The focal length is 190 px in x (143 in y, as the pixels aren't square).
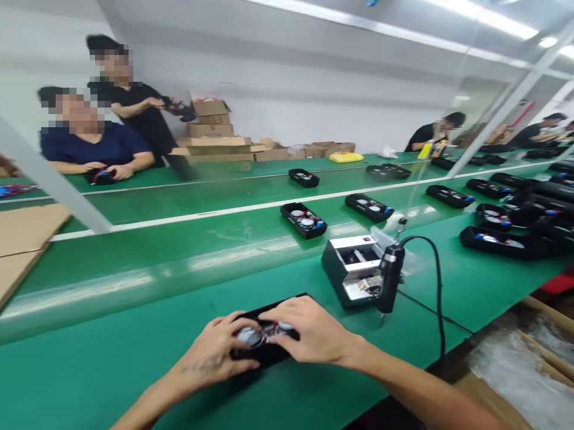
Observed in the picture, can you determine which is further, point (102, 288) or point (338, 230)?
point (338, 230)

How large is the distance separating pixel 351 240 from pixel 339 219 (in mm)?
380

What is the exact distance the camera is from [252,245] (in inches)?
26.47

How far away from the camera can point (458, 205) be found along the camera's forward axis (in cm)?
92.3

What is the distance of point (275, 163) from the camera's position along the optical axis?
4.641 ft

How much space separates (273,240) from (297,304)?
0.383m

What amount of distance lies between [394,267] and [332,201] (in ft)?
1.816

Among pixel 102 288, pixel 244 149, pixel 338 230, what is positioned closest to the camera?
pixel 102 288

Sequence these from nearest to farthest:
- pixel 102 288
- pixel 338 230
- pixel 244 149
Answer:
pixel 102 288, pixel 338 230, pixel 244 149

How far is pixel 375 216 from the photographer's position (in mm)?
828

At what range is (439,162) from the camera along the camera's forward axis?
1597mm

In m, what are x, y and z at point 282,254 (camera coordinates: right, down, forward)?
(-0.014, 0.166, 0.603)

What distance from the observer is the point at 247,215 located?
0.805 m

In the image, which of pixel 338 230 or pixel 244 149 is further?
pixel 244 149

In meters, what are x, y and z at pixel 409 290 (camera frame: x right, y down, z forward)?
(0.349, 0.287, 0.505)

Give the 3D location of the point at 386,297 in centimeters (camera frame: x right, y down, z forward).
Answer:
(21.7, 23.9, 39.3)

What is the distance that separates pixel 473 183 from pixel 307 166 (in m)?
1.158

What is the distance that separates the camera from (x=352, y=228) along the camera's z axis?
81.2 cm

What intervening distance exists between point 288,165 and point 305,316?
51.48 inches

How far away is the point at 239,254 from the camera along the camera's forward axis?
60.7cm

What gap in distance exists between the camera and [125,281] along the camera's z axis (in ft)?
1.618

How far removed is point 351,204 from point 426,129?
2.145 metres
